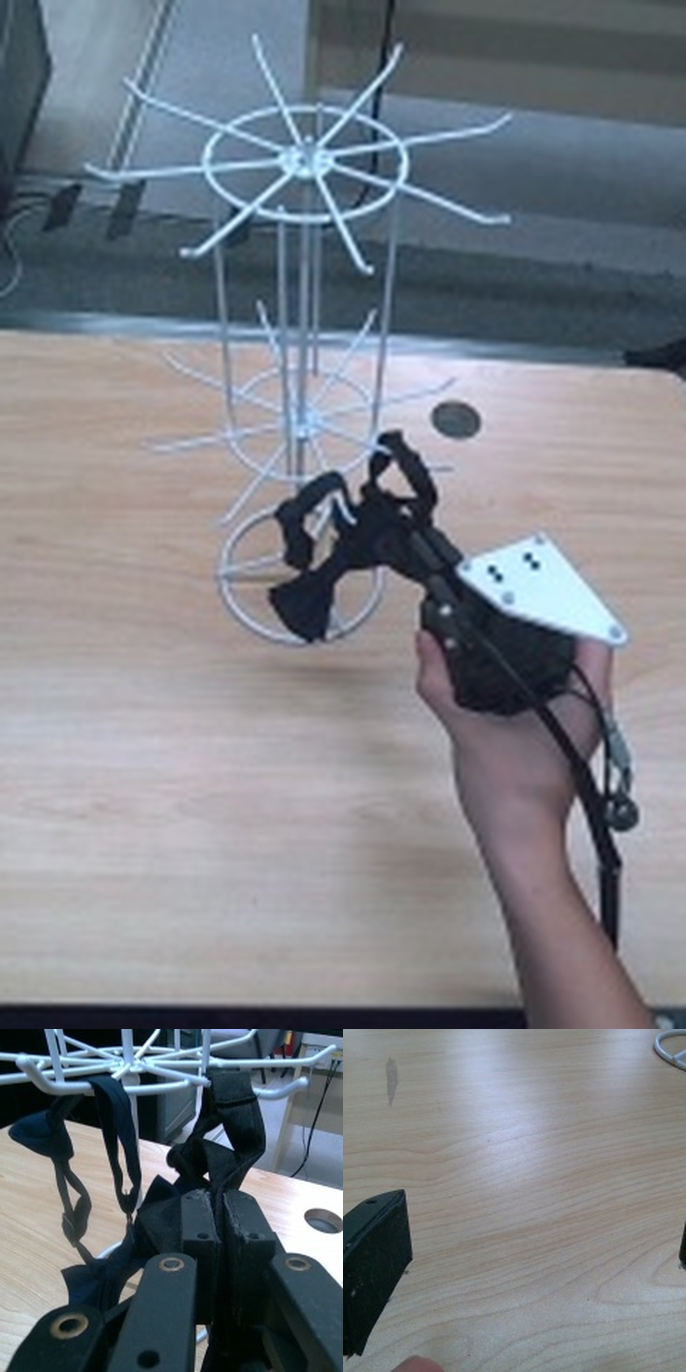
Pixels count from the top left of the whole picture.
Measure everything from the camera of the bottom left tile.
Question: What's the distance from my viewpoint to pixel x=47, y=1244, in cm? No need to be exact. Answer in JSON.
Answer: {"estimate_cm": 34}

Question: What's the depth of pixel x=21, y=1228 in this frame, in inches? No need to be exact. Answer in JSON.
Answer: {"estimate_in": 14}

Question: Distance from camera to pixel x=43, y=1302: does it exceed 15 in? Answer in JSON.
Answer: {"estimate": false}

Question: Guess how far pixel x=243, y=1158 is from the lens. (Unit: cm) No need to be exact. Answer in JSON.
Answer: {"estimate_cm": 14}

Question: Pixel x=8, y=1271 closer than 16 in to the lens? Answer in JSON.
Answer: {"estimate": true}

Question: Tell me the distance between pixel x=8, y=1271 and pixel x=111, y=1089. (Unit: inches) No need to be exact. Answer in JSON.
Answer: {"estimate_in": 10}

